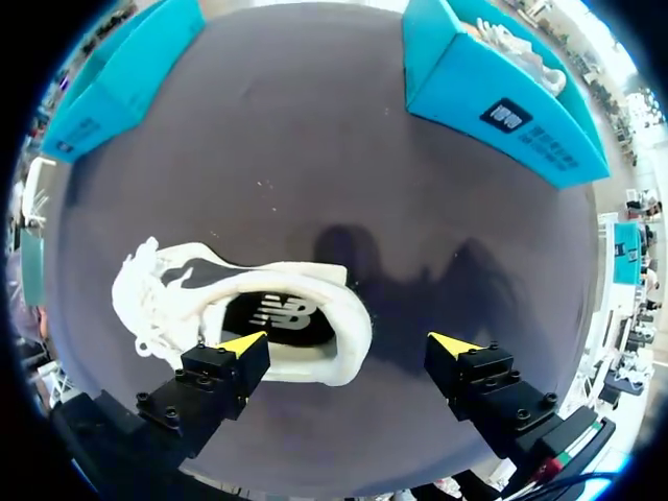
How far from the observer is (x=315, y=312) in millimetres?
178

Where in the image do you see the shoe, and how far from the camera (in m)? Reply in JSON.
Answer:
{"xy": [246, 313], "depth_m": 0.174}

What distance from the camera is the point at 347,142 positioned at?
218 mm

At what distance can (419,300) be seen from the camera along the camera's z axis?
9.11 inches

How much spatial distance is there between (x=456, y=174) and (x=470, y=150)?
5.1 cm

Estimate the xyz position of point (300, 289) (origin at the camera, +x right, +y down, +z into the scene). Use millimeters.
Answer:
(-28, 19, 123)

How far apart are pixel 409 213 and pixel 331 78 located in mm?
202

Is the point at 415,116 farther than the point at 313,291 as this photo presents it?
Yes

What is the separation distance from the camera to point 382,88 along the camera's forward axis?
0.727 feet

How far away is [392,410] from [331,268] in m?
0.203

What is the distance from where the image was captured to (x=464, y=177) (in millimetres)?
237

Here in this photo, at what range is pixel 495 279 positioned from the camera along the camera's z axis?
0.807 feet

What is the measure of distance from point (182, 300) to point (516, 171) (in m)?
0.431

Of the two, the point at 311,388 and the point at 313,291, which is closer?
the point at 313,291

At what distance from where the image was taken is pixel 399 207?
0.226 meters

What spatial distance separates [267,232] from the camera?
0.688ft

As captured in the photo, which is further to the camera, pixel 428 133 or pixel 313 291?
pixel 428 133

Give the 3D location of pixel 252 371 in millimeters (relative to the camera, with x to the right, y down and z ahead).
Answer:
(-47, 56, 89)
